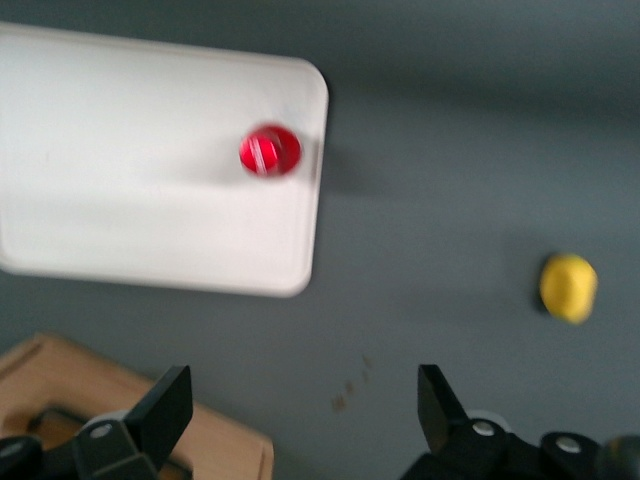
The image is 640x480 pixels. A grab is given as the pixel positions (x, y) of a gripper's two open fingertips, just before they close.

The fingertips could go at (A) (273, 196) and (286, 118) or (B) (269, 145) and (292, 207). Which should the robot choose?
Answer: A

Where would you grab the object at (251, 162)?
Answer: [[260, 121], [281, 186]]

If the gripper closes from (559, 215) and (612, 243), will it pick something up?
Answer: No

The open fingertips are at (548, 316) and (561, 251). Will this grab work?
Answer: Yes

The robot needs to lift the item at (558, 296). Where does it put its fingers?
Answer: [[530, 292], [596, 270]]

